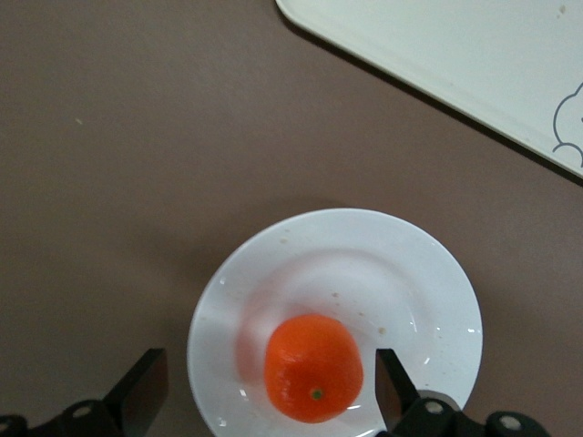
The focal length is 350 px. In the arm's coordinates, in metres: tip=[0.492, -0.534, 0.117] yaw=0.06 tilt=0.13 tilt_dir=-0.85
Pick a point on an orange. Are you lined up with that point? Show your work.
Orange: pixel (312, 373)
Where the gripper would land: (269, 277)
Gap right in the picture: about 0.026 m
Gap up in the picture: about -0.047 m
Picture right, in the arm's axes = (cos(yaw), sin(yaw)) = (cos(0.06), sin(0.06)) = (0.998, 0.060)
Picture up, in the arm's axes = (-sin(yaw), cos(yaw)) = (-0.060, 0.998)
Move = gap right * picture right + gap up * picture up = 0.026 * (0.998, 0.060) + (-0.047) * (-0.060, 0.998) = (0.029, -0.045) m
Target = tip + move = (0.492, -0.534) + (0.029, -0.045) = (0.521, -0.579) m
Distance to move = sqrt(0.029^2 + (-0.045)^2) = 0.054 m
Lined up (within 0.02 m)? 0.054 >= 0.02, so no
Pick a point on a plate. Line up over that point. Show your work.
Plate: pixel (361, 268)
Where the gripper would land: (269, 277)
Gap right in the picture: about 0.072 m
Gap up in the picture: about 0.003 m
Picture right, in the arm's axes = (cos(yaw), sin(yaw)) = (cos(0.06), sin(0.06)) = (0.998, 0.060)
Picture up, in the arm's axes = (-sin(yaw), cos(yaw)) = (-0.060, 0.998)
Move = gap right * picture right + gap up * picture up = 0.072 * (0.998, 0.060) + 0.003 * (-0.060, 0.998) = (0.072, 0.007) m
Target = tip + move = (0.492, -0.534) + (0.072, 0.007) = (0.564, -0.527) m
Distance to move = sqrt(0.072^2 + 0.007^2) = 0.072 m
Lined up to begin with (within 0.02 m)? 0.072 >= 0.02, so no
